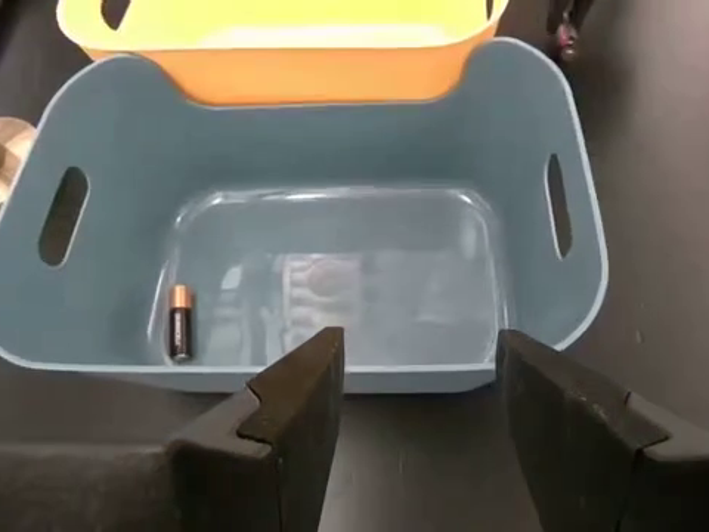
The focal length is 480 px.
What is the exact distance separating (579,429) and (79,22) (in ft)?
1.186

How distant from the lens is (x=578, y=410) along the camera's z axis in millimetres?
68

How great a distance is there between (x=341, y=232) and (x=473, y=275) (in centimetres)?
10.1

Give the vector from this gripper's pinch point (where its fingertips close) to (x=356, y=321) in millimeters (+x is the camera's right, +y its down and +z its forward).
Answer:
(-14, 17, 216)

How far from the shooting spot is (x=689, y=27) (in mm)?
452

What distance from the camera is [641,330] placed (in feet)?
1.017

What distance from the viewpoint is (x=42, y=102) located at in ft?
1.486

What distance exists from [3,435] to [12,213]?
0.162 metres

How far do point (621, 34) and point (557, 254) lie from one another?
0.337m

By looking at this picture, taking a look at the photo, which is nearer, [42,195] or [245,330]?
[42,195]

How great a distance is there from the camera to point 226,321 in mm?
331

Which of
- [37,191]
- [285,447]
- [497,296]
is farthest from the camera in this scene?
[497,296]

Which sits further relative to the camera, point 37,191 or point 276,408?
point 37,191

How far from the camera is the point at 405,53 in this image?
0.274 m

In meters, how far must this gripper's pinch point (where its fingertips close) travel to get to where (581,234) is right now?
0.146

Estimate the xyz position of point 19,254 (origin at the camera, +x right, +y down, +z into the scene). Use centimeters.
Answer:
(-16.5, -0.5, 24.2)

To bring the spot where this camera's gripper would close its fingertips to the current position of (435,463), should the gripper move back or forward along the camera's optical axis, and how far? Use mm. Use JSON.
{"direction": "forward", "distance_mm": 172}

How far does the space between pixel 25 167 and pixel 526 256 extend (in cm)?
28.2

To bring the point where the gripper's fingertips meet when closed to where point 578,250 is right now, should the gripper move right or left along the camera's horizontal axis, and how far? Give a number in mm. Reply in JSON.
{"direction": "right", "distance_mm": 90}

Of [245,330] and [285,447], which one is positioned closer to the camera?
[285,447]

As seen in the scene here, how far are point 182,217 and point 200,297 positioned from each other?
6.7 cm

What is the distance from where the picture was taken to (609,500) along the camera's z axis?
0.061 m

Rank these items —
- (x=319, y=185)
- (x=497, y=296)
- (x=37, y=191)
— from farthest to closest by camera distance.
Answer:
(x=319, y=185) → (x=497, y=296) → (x=37, y=191)

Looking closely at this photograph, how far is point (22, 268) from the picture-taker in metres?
0.242

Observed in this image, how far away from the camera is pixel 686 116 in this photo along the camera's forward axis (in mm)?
402

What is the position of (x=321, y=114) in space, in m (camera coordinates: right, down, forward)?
(-0.021, -0.100, 0.317)

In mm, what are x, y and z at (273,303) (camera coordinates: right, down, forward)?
(-55, 26, 334)
